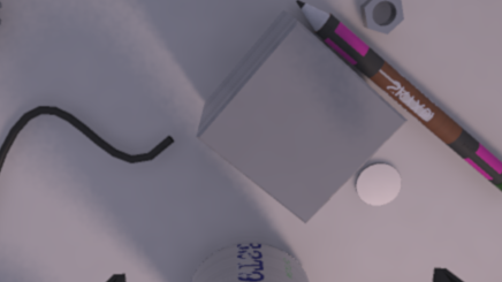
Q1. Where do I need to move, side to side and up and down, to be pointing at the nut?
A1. Right by 5.5 centimetres and up by 7.3 centimetres

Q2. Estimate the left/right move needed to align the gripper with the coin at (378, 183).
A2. Right by 5.6 centimetres

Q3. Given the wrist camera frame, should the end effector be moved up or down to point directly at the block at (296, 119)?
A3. Up

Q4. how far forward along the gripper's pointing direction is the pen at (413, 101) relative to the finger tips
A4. Roughly 8.4 centimetres

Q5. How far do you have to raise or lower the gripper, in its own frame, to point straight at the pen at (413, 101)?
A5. Up by 3.7 centimetres

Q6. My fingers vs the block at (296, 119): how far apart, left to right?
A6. Right by 0.8 centimetres

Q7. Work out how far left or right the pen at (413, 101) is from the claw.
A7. Right by 6.7 centimetres

